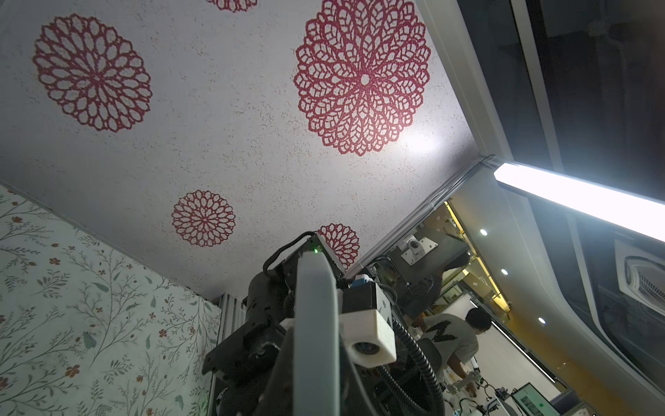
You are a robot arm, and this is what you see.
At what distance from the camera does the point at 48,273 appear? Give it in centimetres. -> 44.3
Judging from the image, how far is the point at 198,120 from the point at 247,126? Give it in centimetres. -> 11.5
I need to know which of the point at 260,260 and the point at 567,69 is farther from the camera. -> point at 567,69
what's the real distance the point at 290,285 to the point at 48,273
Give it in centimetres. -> 51.3
